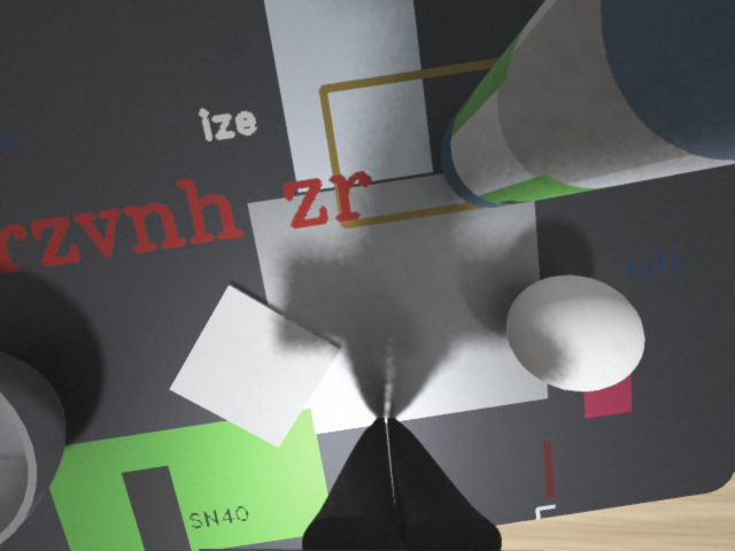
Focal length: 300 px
**Question:** Work out how far the bottle at (598, 101) is from the camera's viewpoint. Measure in millimeters. No need to be exact.
**Answer:** 46 mm

**Question:** From where the camera sits, does the ball at (575, 333) lie nearer than the tile at (254, 366)? Answer yes or no.
**Answer:** Yes

**Question:** Guess how far the spot at (652, 256) is from the lens. Measure in millimeters. No need to be exact.
**Answer:** 133 mm

**Question:** please estimate depth for the spot at (531, 225)
Measure in millimeters. No need to be exact.
**Answer:** 129 mm

